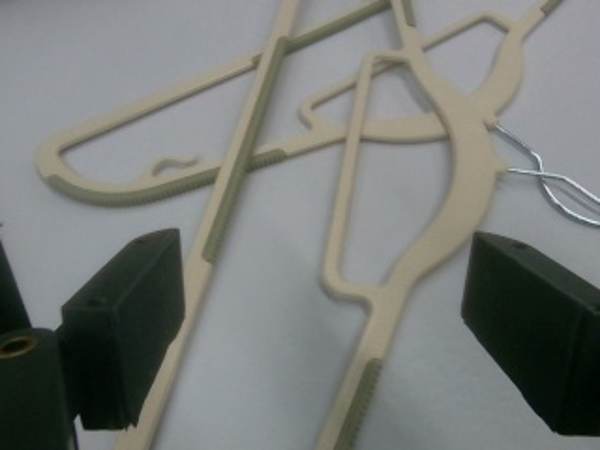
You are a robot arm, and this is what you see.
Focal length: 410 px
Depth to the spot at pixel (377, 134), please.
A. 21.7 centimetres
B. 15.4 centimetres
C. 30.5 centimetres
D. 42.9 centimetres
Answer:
A. 21.7 centimetres
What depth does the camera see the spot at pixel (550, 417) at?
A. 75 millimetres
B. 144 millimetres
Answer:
A. 75 millimetres
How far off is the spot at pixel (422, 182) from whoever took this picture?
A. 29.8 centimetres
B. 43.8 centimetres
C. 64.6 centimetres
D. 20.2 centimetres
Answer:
D. 20.2 centimetres
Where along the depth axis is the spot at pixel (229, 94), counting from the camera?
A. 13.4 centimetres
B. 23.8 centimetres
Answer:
B. 23.8 centimetres
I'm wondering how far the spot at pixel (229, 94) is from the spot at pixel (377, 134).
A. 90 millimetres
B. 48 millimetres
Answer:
A. 90 millimetres
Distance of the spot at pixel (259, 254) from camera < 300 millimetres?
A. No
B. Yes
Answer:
B. Yes
